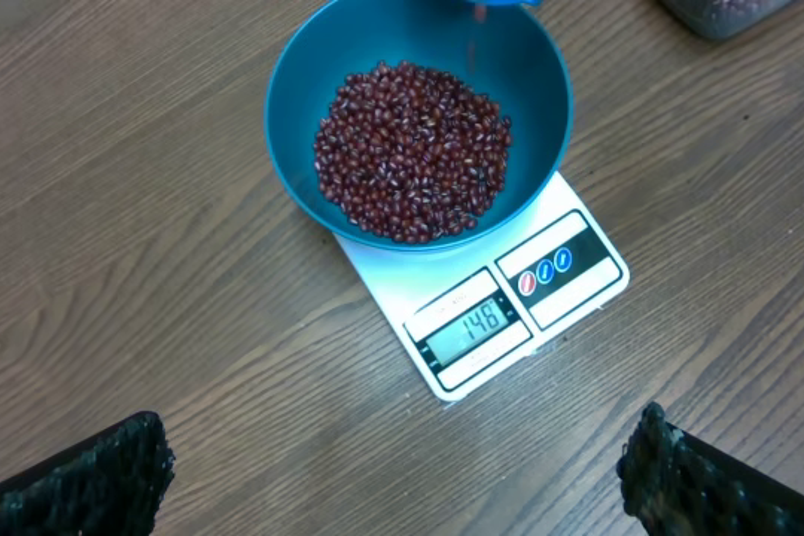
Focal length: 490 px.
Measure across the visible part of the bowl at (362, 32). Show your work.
Physical size ≈ 16.5 cm
Edges: (265, 125), (570, 125)
Size in pixels = 570 - 265 = 305 px
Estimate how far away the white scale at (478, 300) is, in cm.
33.0
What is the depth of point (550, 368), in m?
0.322
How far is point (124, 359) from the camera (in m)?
0.345
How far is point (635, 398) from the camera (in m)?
0.314
